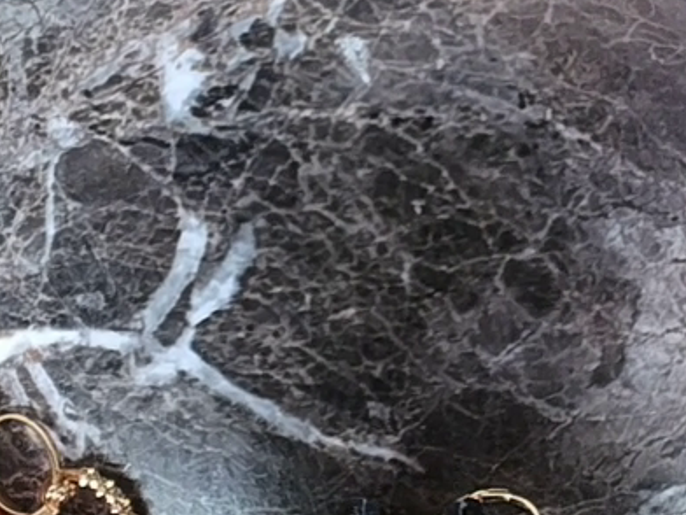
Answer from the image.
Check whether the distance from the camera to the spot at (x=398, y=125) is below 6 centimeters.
No.
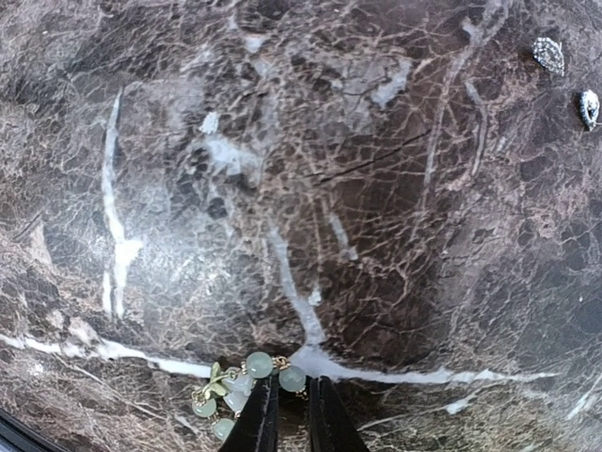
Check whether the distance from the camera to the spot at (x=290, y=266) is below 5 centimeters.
No.
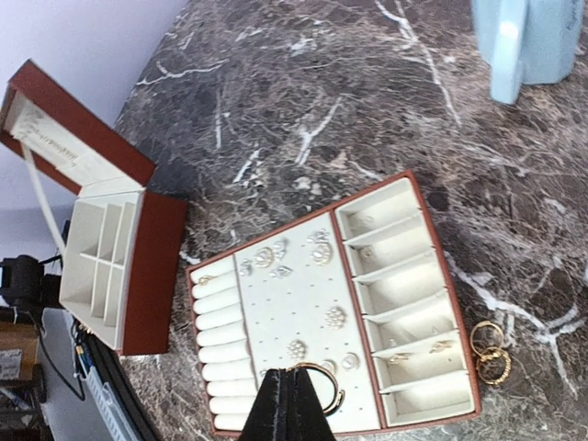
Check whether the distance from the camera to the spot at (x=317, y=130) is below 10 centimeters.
No.
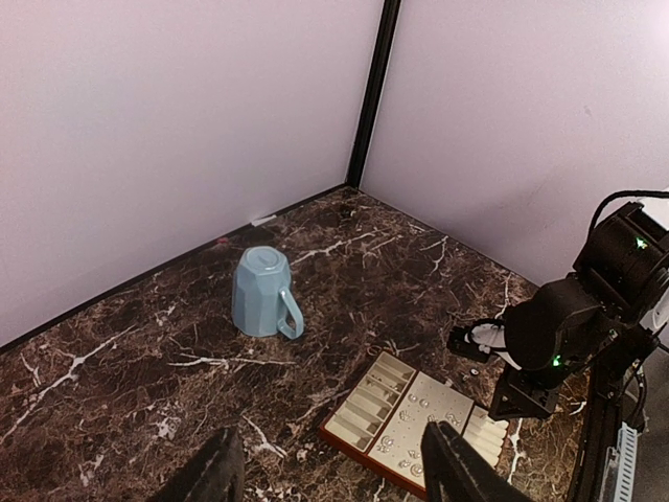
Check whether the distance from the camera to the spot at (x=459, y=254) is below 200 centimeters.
Yes.
